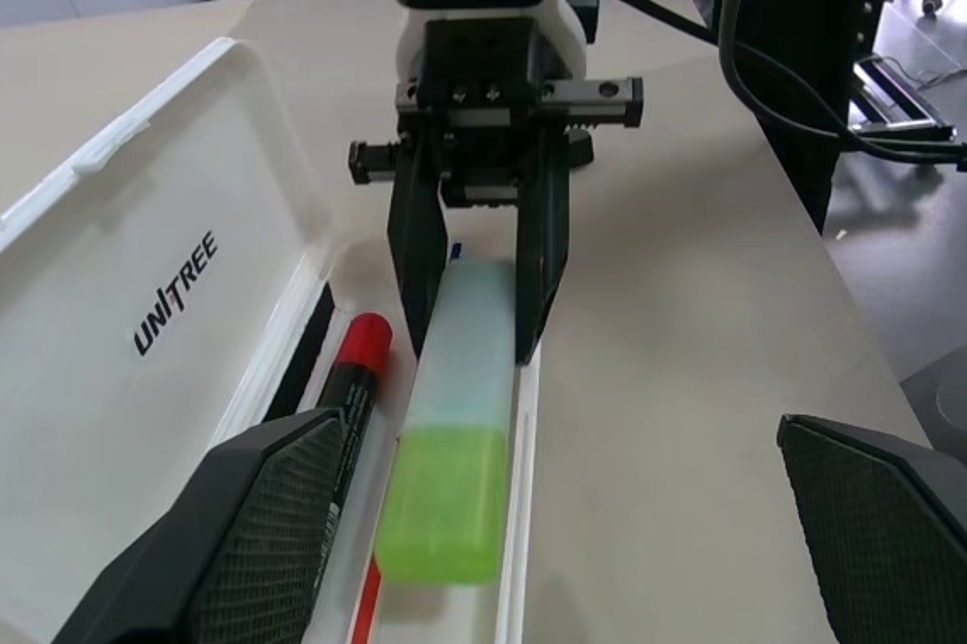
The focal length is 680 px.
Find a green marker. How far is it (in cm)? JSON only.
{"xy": [444, 508], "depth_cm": 14.4}
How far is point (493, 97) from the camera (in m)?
0.20
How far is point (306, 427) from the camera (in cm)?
9.0
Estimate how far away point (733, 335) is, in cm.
24.6
